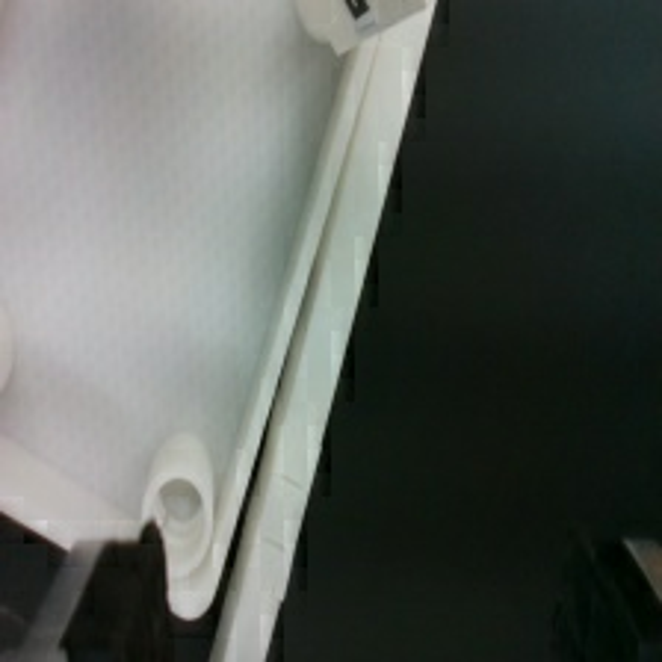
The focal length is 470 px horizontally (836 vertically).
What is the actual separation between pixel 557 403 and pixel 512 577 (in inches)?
2.79

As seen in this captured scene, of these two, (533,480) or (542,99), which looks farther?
(533,480)

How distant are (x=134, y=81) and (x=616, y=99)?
0.875ft

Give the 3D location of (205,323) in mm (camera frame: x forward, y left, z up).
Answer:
(241, 67, 1)

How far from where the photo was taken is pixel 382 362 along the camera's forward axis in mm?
267

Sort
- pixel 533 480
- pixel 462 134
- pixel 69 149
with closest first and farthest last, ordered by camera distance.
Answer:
pixel 69 149, pixel 462 134, pixel 533 480

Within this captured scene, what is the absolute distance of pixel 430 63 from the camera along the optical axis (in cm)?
25.0

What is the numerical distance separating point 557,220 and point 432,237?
0.260 ft

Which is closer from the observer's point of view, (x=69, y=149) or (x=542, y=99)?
(x=69, y=149)

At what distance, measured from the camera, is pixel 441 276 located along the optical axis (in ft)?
0.880

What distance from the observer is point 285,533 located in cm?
23.8

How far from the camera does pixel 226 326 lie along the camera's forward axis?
24.3 centimetres

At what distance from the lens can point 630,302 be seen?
0.983 ft

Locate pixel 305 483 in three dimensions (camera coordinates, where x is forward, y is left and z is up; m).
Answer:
(0.237, 0.015, -0.045)

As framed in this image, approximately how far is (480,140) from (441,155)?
0.076 feet

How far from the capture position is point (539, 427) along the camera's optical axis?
0.297 metres

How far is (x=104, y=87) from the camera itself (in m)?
0.217

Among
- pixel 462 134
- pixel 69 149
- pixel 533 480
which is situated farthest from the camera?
pixel 533 480

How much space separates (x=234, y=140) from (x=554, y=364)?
207mm

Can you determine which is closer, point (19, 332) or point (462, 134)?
point (19, 332)

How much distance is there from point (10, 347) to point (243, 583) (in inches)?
5.05

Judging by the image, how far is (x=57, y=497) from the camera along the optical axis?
22.0 cm

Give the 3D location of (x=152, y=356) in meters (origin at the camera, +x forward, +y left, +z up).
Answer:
(0.238, 0.093, -0.009)
